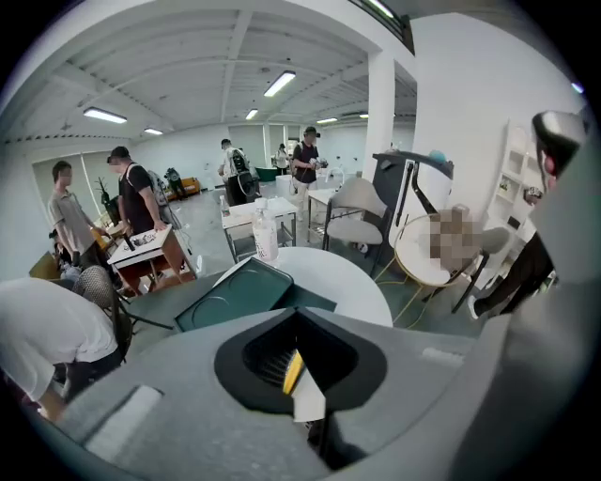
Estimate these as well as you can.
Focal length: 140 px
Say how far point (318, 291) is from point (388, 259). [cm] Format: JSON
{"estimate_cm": 124.3}

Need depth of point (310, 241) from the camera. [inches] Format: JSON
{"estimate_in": 85.6}

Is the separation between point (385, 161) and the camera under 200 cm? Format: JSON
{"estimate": true}

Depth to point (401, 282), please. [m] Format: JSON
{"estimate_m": 1.172}

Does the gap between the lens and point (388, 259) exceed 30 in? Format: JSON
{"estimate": true}

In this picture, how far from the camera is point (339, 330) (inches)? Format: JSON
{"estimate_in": 2.7}

